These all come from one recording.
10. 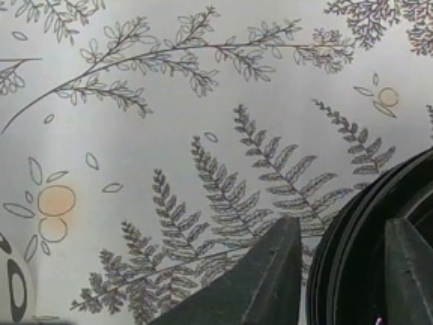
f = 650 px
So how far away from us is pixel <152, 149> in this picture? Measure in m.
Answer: ~0.244 metres
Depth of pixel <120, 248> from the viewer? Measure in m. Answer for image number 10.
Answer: ~0.239 metres
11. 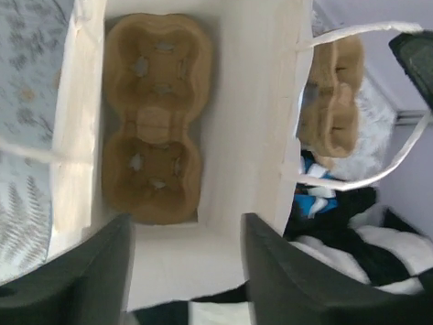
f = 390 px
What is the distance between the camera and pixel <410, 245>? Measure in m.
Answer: ~0.748 metres
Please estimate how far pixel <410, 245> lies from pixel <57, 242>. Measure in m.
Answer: ~0.704 metres
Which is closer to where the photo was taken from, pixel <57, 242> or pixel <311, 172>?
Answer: pixel <57, 242>
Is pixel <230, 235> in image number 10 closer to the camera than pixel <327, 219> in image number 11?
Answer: yes
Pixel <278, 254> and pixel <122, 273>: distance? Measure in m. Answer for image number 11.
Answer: ~0.053 metres
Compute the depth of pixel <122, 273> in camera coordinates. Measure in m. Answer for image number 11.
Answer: ~0.123 metres
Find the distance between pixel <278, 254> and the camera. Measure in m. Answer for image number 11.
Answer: ~0.100 metres
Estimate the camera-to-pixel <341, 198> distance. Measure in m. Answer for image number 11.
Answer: ~0.727 metres
